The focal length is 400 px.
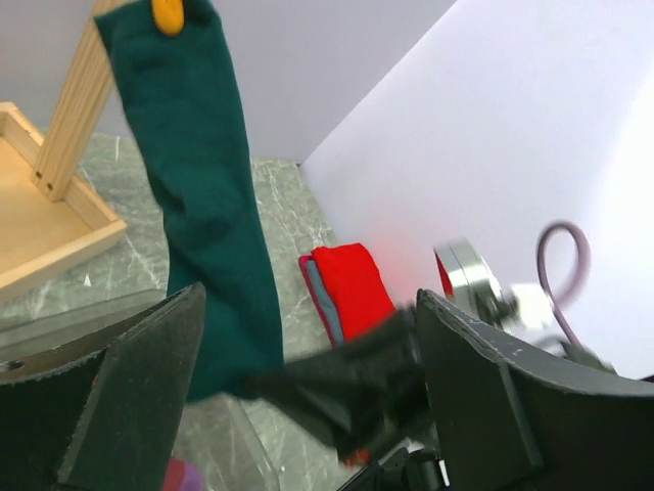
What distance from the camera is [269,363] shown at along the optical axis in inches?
10.42

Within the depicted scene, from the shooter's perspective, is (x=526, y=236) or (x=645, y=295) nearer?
(x=645, y=295)

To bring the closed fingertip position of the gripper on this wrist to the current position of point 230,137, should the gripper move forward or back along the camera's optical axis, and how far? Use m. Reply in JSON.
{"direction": "forward", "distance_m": 0.068}

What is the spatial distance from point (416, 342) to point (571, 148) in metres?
0.671

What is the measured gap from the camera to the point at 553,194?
753mm

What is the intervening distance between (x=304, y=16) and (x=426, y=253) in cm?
54.5

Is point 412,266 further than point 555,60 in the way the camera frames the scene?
Yes

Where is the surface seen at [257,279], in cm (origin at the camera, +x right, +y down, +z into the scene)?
(-4.1, 1.9, 24.0)

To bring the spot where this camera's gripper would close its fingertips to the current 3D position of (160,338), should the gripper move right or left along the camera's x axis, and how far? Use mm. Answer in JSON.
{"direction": "left", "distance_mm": 40}

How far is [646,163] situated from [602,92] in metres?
0.144

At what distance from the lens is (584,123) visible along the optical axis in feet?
2.348

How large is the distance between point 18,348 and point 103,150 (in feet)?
1.216

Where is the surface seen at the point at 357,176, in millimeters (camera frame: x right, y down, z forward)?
(81, -183, 1025)

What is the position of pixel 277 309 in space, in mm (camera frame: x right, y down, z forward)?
(-31, 39, 256)

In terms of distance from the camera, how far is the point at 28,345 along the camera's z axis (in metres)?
0.456

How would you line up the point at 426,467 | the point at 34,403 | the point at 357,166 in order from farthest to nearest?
1. the point at 357,166
2. the point at 426,467
3. the point at 34,403

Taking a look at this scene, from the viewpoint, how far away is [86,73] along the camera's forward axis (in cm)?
44.4

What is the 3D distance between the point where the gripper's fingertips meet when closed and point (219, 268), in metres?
0.099

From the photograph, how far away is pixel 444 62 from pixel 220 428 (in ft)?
2.721

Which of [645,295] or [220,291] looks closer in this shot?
[220,291]

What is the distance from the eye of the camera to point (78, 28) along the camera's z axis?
1.784 ft

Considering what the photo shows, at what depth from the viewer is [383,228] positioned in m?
0.988

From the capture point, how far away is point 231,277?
0.769ft

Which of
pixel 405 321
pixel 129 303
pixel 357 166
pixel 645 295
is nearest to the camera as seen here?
pixel 405 321

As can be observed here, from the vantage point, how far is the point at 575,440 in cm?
5.5

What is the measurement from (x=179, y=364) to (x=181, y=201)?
116mm

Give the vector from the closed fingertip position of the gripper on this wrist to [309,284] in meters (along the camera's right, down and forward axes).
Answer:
(-0.028, 0.059, 0.690)
